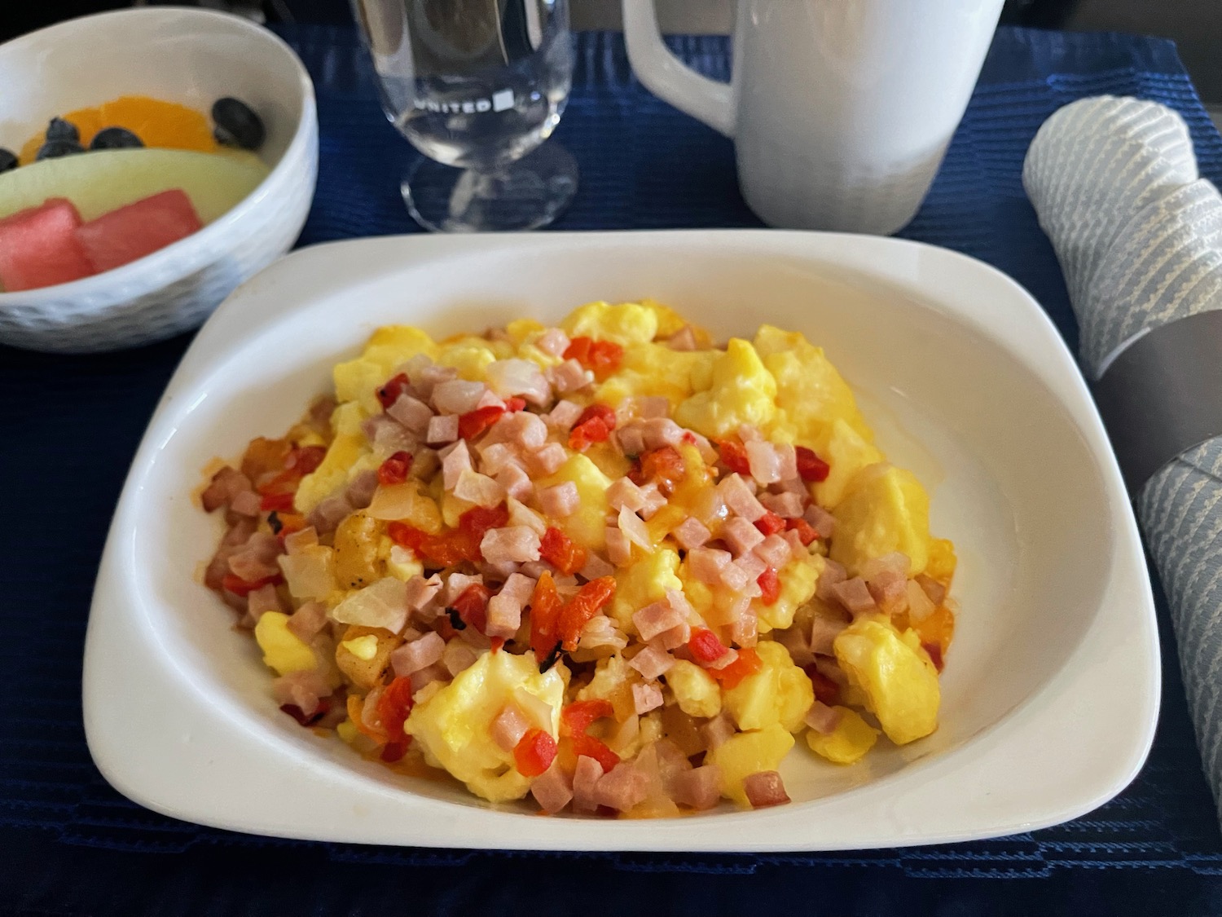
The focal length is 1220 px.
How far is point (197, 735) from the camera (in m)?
0.255
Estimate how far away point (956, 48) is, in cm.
32.4
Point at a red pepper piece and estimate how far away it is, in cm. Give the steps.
Location: (544, 616)
Edges: (540, 662), (545, 571)
Size in the image = √((545 - 540)² + (662 - 571)²) = 91 px
Actual size ≈ 2.0 cm
Depth = focal length · actual size / size in the image = 1220 · 2.0 / 91 = 26.8 cm
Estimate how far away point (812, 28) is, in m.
0.321
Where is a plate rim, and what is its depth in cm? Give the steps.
Location: (588, 831)
Edges: (90, 626), (1145, 582)
Size in the image = √((1145 - 90)² + (626 - 582)²) = 1056 px
Actual size ≈ 22.3 cm
Depth = focal length · actual size / size in the image = 1220 · 22.3 / 1056 = 25.8 cm
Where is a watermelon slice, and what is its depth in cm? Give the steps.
Location: (138, 229)
Edges: (85, 249), (195, 208)
Size in the image = √((195 - 85)² + (249 - 208)²) = 117 px
Actual size ≈ 3.4 cm
Depth = focal length · actual size / size in the image = 1220 · 3.4 / 117 = 35.5 cm
